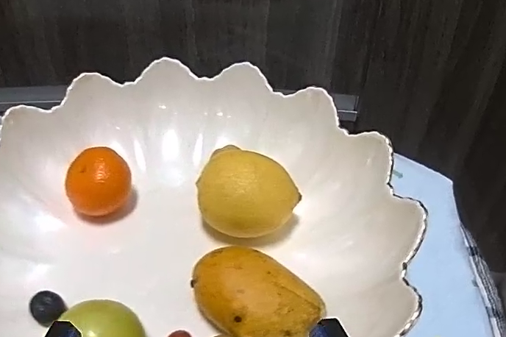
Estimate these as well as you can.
If a bug swapped left and right in a detector, which object would it wrongly call the right one, the green apple or the lemon?
The green apple.
If a robot correctly reported which side of the lemon the green apple is on, what did it report, right or left?
Left.
Sweeping upward from the bottom border of the picture, would the lemon be reached before the green apple?
No.
